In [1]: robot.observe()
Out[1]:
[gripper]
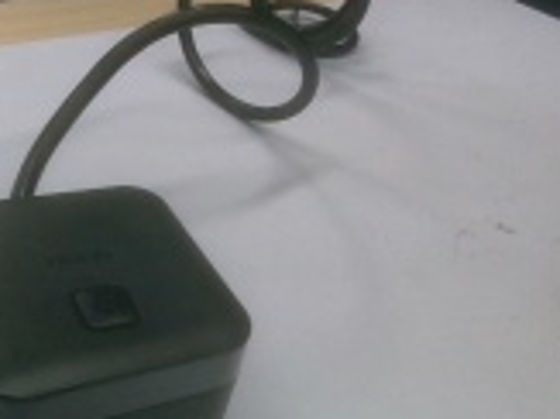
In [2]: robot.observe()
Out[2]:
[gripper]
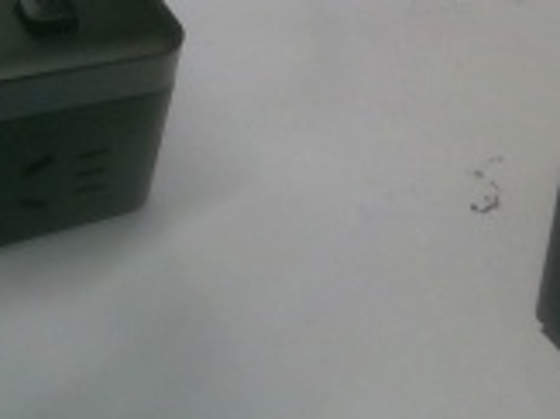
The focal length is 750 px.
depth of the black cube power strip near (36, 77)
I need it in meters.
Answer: approximately 0.147m
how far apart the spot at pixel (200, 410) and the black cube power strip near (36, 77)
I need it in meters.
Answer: approximately 0.083m
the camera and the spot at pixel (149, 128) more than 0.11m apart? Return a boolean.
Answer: true
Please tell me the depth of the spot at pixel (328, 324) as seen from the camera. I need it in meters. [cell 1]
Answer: approximately 0.256m
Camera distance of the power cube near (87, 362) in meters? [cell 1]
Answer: approximately 0.140m
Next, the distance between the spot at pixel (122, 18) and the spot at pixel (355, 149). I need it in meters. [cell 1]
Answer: approximately 0.193m
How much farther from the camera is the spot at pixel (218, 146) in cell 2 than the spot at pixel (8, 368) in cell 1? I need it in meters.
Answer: 0.097m
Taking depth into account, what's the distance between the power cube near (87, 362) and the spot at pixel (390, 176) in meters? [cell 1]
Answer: approximately 0.229m
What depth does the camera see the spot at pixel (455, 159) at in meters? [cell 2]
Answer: approximately 0.256m
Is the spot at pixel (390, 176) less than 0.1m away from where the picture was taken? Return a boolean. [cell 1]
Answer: false
